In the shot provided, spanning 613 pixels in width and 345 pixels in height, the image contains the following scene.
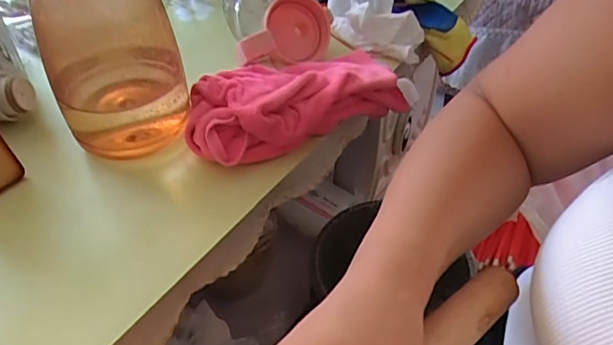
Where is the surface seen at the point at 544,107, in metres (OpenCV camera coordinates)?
(0.155, -0.042, 0.319)

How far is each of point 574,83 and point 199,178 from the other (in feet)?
1.13

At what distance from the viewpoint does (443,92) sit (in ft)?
4.38

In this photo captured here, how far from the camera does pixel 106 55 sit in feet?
1.72

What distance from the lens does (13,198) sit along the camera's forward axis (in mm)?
482

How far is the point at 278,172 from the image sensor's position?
19.95 inches

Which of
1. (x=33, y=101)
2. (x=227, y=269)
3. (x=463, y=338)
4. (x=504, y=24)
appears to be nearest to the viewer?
(x=463, y=338)

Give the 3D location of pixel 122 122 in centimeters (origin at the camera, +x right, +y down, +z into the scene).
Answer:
(-18.3, -4.9, 48.7)

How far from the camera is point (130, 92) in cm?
52.1

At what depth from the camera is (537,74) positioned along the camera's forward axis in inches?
12.33

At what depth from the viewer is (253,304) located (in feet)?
2.56

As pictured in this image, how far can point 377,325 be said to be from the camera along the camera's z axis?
0.23 m

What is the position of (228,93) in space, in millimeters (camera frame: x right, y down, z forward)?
(-80, -81, 506)

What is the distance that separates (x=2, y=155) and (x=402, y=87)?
0.42 meters

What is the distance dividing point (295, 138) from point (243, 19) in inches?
9.20

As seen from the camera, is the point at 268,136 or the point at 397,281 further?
the point at 268,136

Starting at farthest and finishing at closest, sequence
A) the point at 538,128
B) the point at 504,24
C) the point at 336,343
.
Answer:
the point at 504,24 > the point at 538,128 > the point at 336,343

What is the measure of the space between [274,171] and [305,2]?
0.25 meters

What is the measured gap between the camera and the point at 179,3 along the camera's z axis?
775 millimetres

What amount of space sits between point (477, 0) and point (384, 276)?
29.02 inches

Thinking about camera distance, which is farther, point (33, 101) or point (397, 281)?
point (33, 101)

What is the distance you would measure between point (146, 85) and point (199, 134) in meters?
0.10
